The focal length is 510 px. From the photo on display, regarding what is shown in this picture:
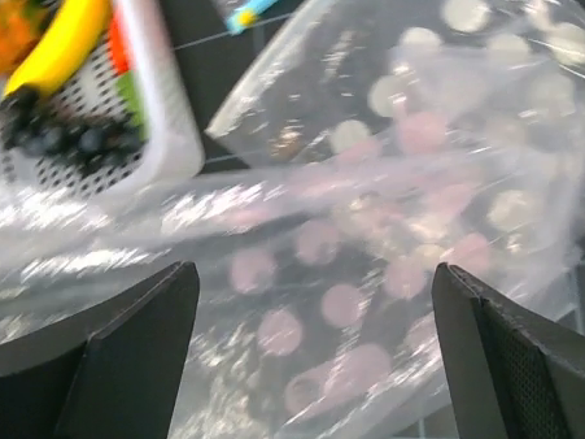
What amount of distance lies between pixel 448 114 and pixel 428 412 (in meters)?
0.197

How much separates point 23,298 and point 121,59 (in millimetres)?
245

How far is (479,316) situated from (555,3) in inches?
11.18

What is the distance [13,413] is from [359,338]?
0.995 ft

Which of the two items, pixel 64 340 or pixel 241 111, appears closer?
pixel 64 340

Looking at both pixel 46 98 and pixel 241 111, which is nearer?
pixel 241 111

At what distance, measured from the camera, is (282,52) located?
39.8 centimetres

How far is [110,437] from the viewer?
0.093 metres

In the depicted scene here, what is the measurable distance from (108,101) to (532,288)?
1.287ft

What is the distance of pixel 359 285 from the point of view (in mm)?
353

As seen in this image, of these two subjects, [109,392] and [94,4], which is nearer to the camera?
[109,392]

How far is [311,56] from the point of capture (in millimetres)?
385

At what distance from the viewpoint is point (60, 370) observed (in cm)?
7.5

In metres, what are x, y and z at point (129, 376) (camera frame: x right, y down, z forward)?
(-0.031, 0.030, 0.099)

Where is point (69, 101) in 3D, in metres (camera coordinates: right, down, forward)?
(-0.212, -0.112, 0.495)

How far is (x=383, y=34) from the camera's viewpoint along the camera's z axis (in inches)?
14.08

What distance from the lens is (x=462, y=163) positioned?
1.052ft

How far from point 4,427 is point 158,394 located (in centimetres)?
5.7

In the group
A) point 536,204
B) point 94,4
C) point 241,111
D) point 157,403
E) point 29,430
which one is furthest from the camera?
point 94,4

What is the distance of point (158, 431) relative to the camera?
0.390 ft

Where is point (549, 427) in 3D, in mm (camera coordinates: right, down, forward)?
(38, 31, 73)

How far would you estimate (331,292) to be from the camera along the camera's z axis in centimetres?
35.8

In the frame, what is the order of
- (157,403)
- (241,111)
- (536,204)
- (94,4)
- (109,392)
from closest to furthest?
1. (109,392)
2. (157,403)
3. (536,204)
4. (241,111)
5. (94,4)
